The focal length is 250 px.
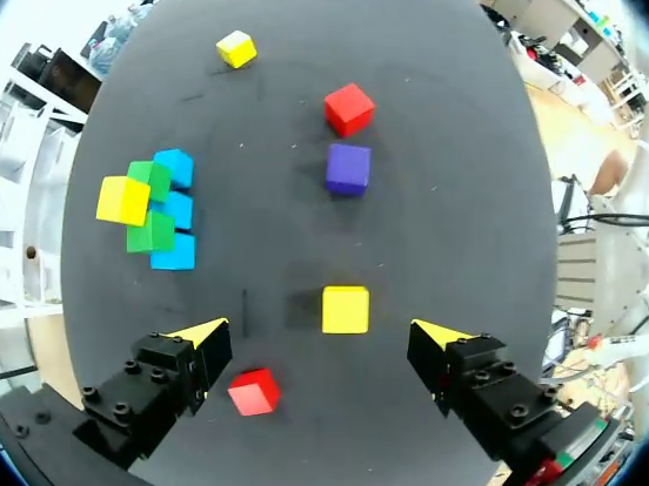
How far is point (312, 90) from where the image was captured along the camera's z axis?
0.691ft

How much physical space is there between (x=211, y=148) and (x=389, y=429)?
324mm

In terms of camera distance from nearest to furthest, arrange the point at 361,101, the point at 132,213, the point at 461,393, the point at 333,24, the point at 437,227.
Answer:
1. the point at 461,393
2. the point at 132,213
3. the point at 361,101
4. the point at 437,227
5. the point at 333,24

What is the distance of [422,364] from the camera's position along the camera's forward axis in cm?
8.8

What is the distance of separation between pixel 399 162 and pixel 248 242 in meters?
0.15

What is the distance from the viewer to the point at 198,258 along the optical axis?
20.4 centimetres

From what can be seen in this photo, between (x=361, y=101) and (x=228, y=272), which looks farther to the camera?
(x=228, y=272)

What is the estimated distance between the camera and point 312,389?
0.19 meters

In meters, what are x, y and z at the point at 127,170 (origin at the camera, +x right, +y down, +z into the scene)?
(-0.233, -0.083, 0.215)

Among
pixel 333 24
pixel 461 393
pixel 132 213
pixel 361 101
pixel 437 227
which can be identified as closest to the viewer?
pixel 461 393

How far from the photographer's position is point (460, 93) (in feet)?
0.67

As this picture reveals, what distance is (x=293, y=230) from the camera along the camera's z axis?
202mm

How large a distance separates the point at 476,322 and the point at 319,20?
1.262 feet

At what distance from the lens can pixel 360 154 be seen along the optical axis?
173 millimetres

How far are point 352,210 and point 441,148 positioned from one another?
0.11 metres

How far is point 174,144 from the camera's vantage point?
214 mm

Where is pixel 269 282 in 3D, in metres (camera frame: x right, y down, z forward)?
(-0.045, 0.033, 0.199)

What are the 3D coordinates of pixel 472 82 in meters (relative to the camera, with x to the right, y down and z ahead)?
(0.175, -0.184, 0.206)

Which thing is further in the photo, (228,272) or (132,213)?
(228,272)

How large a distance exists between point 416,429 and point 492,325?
0.410 ft

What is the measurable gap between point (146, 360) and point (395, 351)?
0.18 metres

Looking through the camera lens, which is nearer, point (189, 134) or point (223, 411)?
point (223, 411)

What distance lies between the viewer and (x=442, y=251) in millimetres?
195
